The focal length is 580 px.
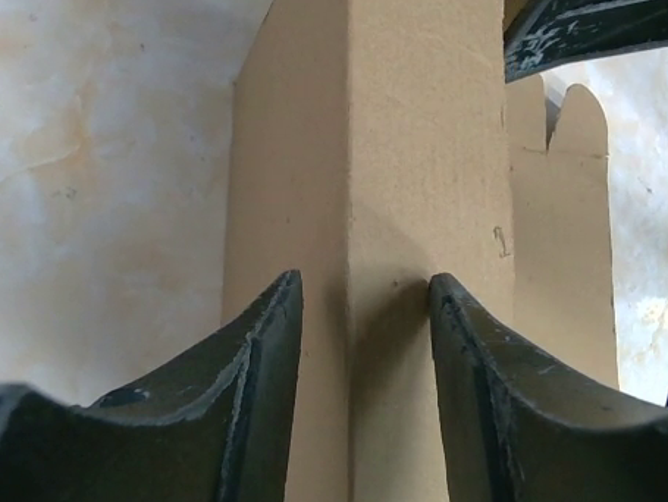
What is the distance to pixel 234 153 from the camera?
0.307 metres

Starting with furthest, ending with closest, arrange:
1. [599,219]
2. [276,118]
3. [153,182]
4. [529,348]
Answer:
[599,219], [153,182], [276,118], [529,348]

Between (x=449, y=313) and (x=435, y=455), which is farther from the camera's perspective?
(x=435, y=455)

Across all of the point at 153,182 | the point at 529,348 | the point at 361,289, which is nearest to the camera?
the point at 529,348

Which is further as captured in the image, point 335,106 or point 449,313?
point 335,106

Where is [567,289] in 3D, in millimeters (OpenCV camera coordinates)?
(172, 29, 414)

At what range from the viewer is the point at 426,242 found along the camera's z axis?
15.2 cm

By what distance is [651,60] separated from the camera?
502mm

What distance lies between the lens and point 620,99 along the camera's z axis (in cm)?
47.4

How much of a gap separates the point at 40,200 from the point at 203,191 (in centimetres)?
7.6

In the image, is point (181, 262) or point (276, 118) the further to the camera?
point (181, 262)

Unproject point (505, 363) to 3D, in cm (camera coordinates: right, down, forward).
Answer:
(2.7, 1.7, 8.8)

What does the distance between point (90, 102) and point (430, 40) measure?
0.197 metres

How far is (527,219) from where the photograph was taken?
0.406 m

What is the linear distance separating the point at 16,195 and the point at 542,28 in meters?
0.239

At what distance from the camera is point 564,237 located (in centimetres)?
41.9

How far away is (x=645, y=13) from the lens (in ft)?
0.626

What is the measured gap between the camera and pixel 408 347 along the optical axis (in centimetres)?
14.6

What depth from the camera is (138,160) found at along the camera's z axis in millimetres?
295

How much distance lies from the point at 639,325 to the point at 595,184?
0.387 feet

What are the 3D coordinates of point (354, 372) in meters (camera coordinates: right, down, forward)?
(0.005, 0.029, 0.139)

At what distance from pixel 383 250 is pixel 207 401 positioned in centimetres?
8.0

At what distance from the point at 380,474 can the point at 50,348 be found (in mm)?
191
